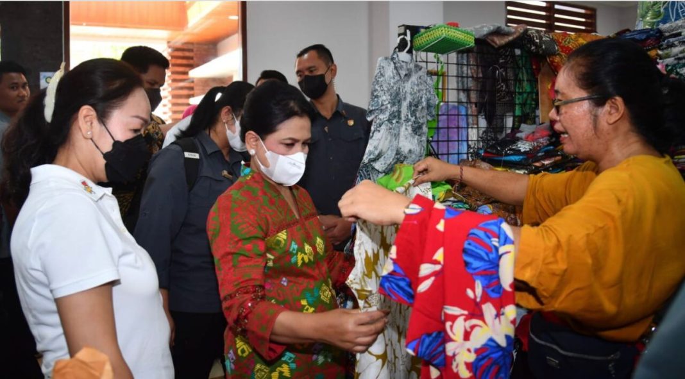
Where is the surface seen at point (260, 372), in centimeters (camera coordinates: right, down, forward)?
(-27, 59, 168)

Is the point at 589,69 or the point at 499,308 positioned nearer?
the point at 499,308

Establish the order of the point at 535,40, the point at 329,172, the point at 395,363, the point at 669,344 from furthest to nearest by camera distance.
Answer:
the point at 329,172, the point at 535,40, the point at 395,363, the point at 669,344

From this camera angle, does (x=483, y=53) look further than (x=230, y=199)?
Yes

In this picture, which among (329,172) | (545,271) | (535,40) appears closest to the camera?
(545,271)

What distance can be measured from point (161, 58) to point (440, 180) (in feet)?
7.41

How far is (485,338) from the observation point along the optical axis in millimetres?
1227

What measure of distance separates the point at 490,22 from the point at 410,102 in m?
5.30

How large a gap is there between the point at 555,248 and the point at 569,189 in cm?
78

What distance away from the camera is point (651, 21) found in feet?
8.26

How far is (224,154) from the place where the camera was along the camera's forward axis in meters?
2.51

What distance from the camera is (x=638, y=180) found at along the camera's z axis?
133cm

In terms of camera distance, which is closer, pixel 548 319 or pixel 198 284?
pixel 548 319

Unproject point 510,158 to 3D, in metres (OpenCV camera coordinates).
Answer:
(0.82, -0.15, 2.52)

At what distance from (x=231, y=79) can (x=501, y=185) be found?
4087 mm

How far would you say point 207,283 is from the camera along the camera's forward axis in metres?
2.28

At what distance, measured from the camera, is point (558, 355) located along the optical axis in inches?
60.6

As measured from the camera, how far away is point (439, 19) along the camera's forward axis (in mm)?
5141

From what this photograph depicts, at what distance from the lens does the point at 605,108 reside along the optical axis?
149 cm

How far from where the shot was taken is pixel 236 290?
1498mm

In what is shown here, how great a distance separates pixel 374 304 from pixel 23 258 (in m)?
1.11

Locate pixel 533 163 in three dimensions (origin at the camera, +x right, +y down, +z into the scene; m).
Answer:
(0.91, -0.12, 2.46)

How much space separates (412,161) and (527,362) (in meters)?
1.00
